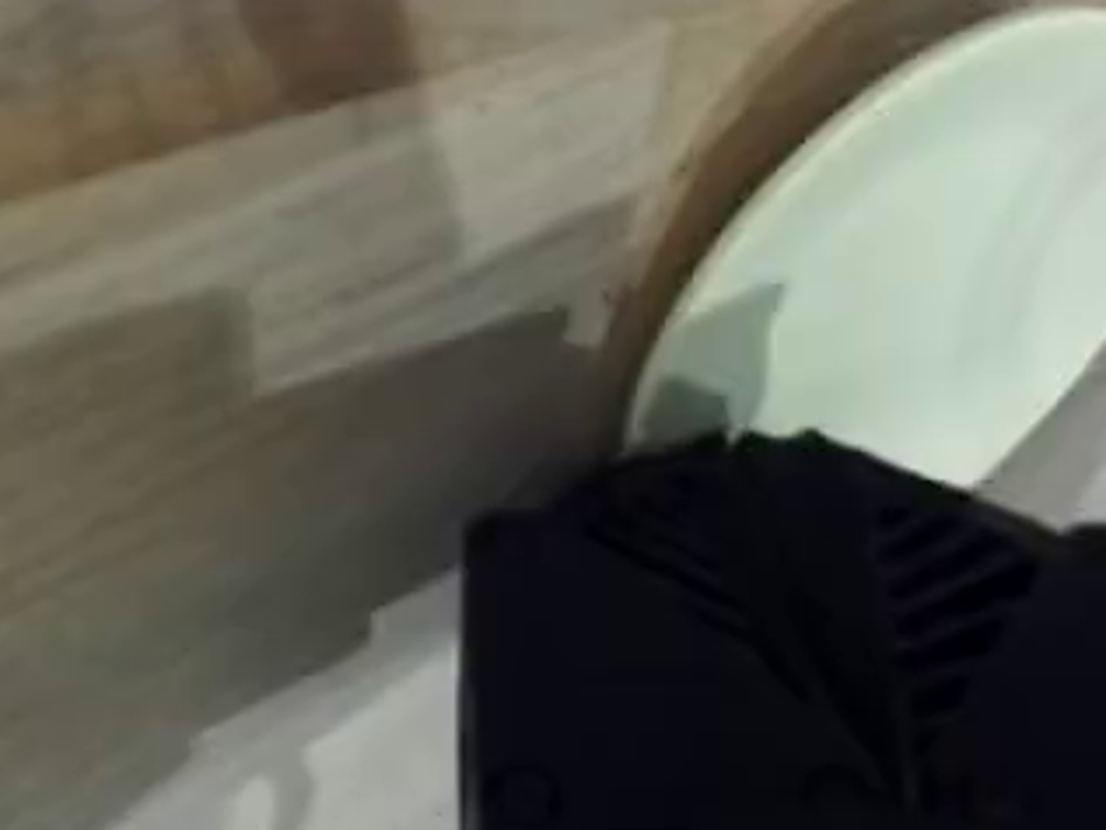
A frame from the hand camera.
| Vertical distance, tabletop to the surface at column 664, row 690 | 57 mm. |
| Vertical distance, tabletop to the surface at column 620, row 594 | 46 mm. |
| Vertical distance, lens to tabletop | 98 mm. |
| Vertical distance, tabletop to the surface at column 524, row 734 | 53 mm. |
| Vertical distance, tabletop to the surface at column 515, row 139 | 0 mm. |
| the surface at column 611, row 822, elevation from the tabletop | 64 mm. |
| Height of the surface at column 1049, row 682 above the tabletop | 77 mm. |
